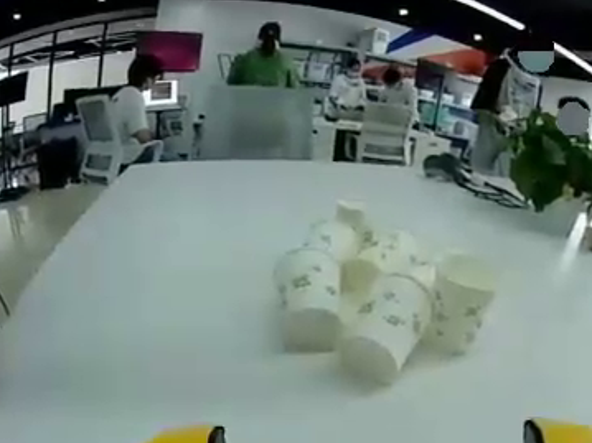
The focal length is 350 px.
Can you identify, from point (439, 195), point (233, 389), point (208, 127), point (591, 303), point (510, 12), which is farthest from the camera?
point (510, 12)

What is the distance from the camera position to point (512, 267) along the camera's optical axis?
495 millimetres

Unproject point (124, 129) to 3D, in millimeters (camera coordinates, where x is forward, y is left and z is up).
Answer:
(1755, 987, 535)

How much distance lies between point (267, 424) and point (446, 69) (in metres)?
4.24

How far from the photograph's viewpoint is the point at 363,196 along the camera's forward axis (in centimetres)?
81.3

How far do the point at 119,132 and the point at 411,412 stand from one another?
6.494ft

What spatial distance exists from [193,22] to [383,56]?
2721mm

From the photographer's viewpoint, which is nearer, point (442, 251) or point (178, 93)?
point (442, 251)

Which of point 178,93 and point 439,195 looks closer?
point 439,195

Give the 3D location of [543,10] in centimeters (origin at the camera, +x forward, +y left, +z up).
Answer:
(304.8, -290.8, 293.5)

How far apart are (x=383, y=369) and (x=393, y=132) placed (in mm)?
2835

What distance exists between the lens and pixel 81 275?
1.367 feet

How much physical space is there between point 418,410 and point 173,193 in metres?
0.68

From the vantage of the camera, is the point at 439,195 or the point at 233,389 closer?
the point at 233,389

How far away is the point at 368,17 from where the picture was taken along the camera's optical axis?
4.58m

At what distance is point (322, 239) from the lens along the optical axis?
401 mm

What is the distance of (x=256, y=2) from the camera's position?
410.8 cm

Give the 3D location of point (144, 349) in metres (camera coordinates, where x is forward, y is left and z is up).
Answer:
(0.297, 0.152, -0.115)

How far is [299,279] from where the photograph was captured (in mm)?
321

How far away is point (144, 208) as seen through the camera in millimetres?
672

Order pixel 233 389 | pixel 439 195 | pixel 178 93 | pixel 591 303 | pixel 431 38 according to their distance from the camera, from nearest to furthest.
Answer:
1. pixel 233 389
2. pixel 591 303
3. pixel 439 195
4. pixel 178 93
5. pixel 431 38

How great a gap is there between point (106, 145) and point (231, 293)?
1.78 metres

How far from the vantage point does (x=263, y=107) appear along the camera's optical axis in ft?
4.29
